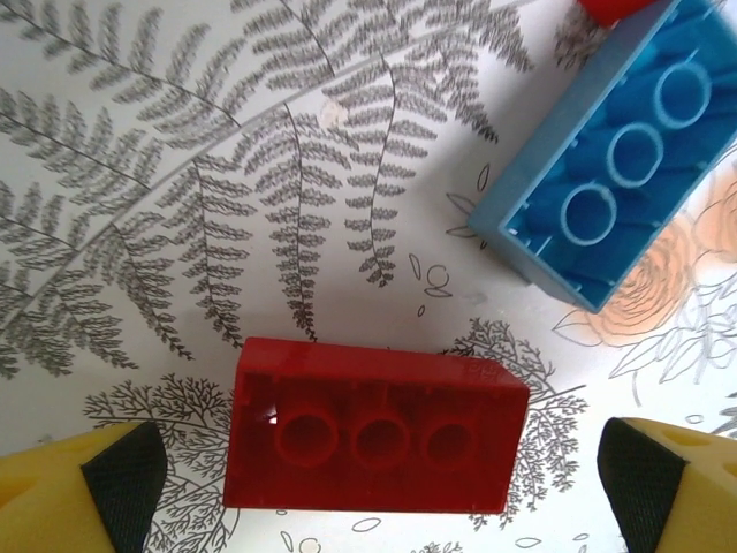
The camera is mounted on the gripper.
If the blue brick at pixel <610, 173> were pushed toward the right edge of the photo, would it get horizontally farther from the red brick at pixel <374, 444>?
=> yes
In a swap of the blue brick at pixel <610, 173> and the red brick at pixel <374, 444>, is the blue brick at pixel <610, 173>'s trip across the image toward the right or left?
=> left
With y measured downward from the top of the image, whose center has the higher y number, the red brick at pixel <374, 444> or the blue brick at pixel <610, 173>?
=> the red brick
